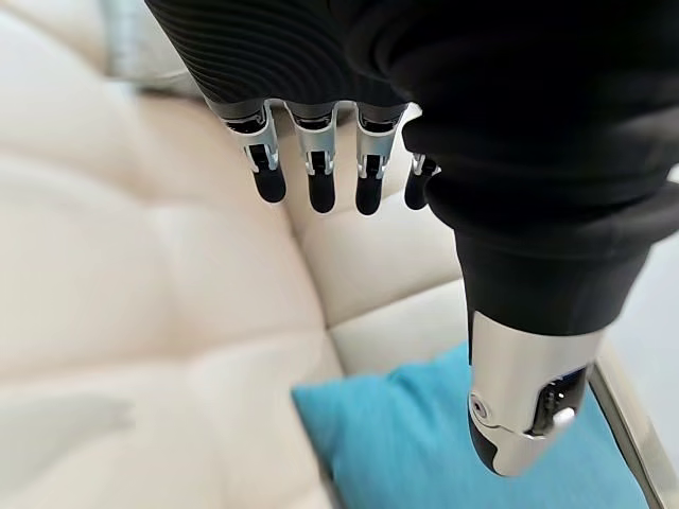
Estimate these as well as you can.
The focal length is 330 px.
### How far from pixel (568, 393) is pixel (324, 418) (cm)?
Roughly 35.9 cm in a straight line.

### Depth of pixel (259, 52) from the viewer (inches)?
Its depth is about 2.9 in.

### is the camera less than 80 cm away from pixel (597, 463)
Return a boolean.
true

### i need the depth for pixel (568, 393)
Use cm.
7.7 cm.

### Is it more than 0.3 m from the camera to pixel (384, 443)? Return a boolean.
true

